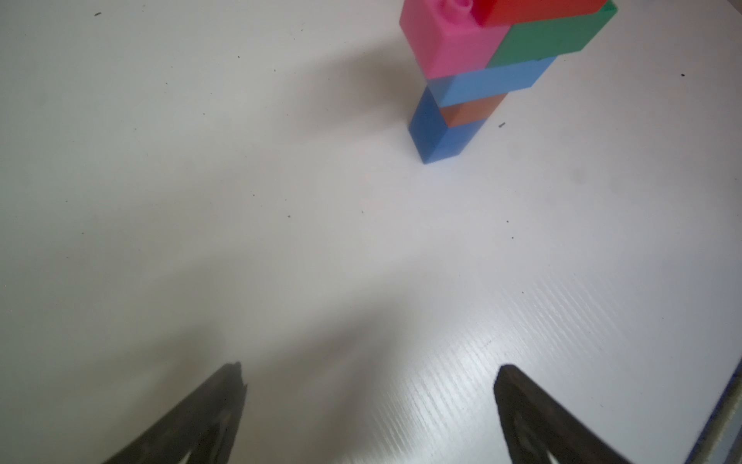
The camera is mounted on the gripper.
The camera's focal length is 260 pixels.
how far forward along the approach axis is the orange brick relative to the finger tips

Around 0.097 m to go.

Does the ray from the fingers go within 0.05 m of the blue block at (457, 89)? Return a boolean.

False

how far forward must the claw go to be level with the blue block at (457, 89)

About 0.078 m, forward only.

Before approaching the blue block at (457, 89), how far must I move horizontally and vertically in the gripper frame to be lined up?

Move 0.042 m right and 0.088 m up.

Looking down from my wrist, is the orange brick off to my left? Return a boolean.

False

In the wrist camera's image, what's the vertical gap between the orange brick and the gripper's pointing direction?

Approximately 0.078 m up.

